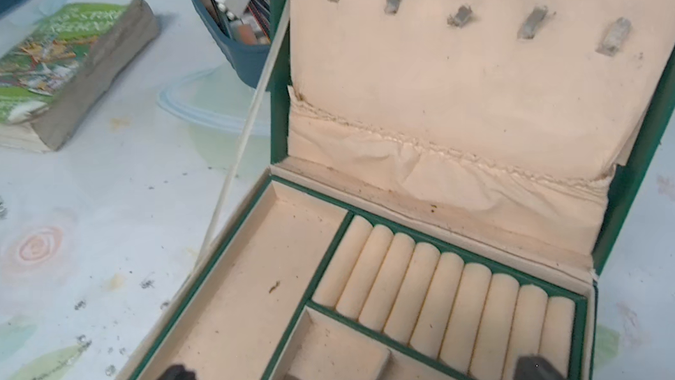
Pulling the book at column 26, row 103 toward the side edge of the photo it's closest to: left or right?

Left.

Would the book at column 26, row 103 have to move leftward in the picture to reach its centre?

No.

